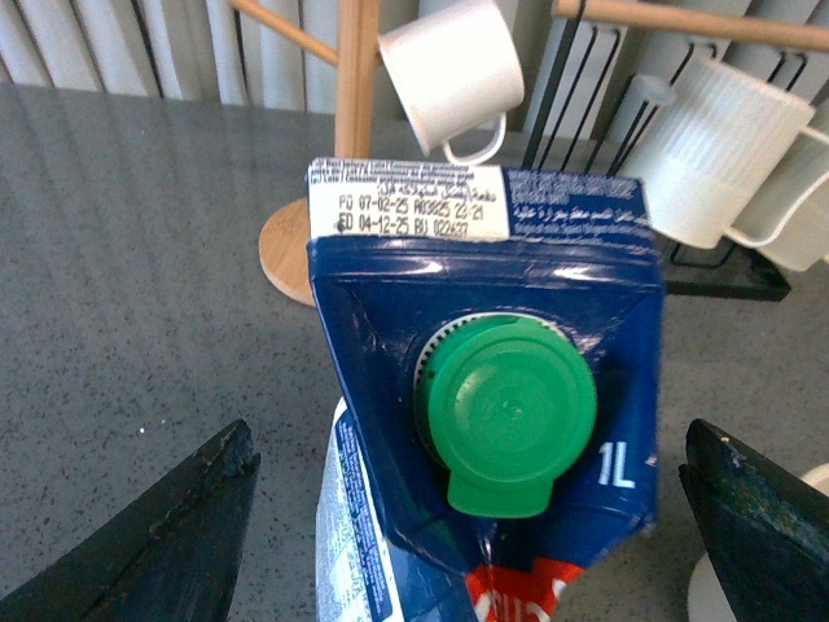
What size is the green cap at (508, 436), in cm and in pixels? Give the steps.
True size ≈ 3.2 cm
Endpoints: (508, 315), (508, 518)
Size in the image = 518 - 315 = 203 px
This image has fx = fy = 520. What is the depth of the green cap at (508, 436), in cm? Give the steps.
Distance from the camera = focal length × true size / size in the image = 520 × 3.2 / 203 = 8.2 cm
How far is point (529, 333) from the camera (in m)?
0.082
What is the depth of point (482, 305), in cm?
8.7
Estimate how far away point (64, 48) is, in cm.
48.0
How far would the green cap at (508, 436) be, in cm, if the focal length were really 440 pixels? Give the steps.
Distance from the camera = focal length × true size / size in the image = 440 × 3.2 / 203 = 6.9 cm
